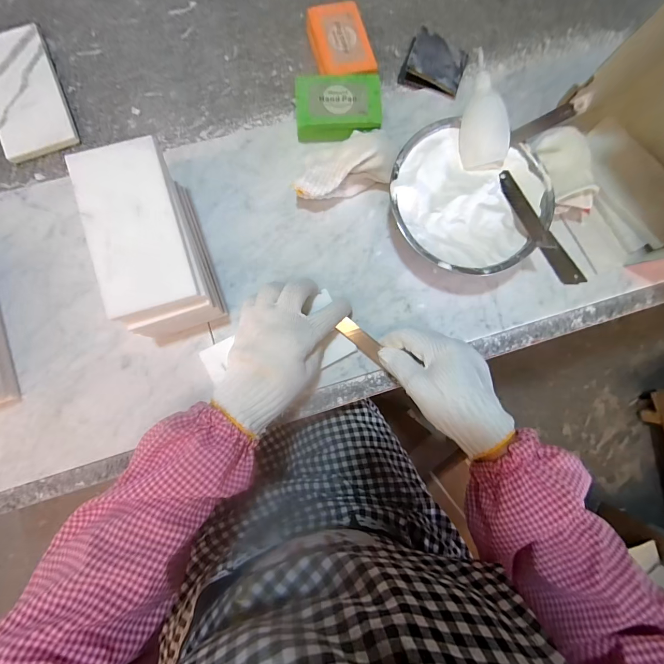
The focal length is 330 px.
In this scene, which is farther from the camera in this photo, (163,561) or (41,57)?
(41,57)

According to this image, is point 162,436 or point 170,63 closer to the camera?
point 162,436

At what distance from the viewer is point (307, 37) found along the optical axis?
0.414 metres

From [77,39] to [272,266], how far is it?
0.370 m

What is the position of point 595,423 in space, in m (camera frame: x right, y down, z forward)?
(0.983, 0.343, 1.245)

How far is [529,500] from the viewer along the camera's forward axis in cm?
25.8

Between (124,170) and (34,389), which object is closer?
(124,170)

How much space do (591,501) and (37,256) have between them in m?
1.702

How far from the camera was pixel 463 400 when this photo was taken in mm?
279

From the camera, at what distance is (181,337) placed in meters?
0.355

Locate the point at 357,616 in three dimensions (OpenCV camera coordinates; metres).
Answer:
(0.014, 0.157, 0.184)

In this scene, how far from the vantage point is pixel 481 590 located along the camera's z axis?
0.224 m

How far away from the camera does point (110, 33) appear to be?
1.337 ft

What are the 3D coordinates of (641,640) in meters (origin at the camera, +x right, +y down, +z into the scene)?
(0.205, 0.204, 0.221)

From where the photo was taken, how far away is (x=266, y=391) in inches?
11.50

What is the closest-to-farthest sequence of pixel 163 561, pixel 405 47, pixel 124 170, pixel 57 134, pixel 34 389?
pixel 163 561
pixel 124 170
pixel 34 389
pixel 57 134
pixel 405 47

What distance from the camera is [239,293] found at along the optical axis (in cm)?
36.4

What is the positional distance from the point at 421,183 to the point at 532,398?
1.155m

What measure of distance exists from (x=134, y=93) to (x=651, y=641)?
683 mm

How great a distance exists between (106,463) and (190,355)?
14.0cm

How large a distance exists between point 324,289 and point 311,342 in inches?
3.11

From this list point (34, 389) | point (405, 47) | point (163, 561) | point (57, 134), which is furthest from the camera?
point (405, 47)

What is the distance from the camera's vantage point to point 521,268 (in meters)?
0.389
